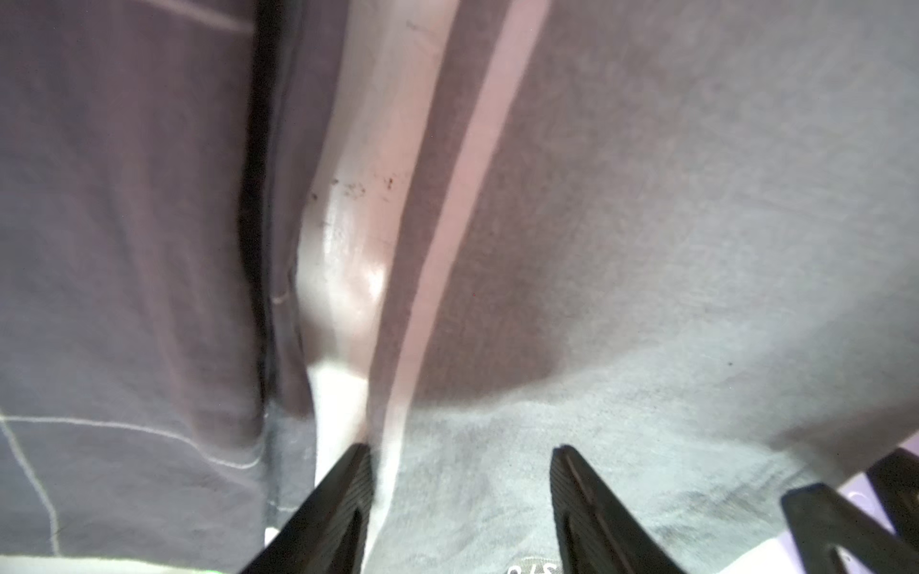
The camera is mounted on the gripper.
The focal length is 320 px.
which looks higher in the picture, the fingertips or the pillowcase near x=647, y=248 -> the pillowcase near x=647, y=248
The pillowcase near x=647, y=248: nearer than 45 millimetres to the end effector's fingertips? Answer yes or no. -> no
